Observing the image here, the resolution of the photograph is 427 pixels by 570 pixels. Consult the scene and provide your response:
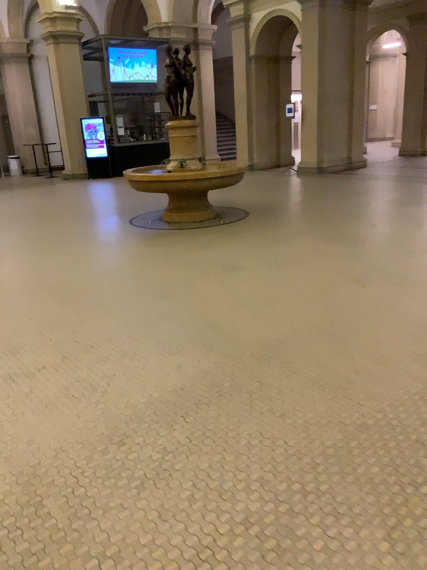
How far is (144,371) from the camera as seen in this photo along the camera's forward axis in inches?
113

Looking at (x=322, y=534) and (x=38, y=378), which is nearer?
(x=322, y=534)

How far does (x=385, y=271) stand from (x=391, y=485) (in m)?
2.80

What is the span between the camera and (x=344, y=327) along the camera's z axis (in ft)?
10.9

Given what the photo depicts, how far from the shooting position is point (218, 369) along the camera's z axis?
9.37ft

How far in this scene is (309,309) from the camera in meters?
3.68

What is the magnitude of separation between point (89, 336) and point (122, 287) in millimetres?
1060

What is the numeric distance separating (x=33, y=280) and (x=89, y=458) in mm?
2974

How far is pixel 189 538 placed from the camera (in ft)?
5.59

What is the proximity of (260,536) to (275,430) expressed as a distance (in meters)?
0.63

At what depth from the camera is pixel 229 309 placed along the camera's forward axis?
12.4ft

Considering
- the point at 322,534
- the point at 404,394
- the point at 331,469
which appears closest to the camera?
the point at 322,534

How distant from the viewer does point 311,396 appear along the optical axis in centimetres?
253

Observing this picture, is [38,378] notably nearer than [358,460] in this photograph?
No

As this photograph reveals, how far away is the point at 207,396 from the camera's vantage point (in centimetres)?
258

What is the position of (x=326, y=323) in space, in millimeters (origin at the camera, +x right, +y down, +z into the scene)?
(828, 319, 3422)

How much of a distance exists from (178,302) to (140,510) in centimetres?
225

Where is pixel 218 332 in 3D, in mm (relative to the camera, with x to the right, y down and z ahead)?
(39, 379, 3381)

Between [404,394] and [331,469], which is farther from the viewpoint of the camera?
[404,394]

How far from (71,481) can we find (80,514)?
0.67ft

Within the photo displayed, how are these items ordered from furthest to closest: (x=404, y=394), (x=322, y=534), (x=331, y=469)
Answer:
(x=404, y=394), (x=331, y=469), (x=322, y=534)

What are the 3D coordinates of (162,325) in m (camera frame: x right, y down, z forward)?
(-0.38, 0.35, 3.55)

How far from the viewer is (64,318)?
3.78m
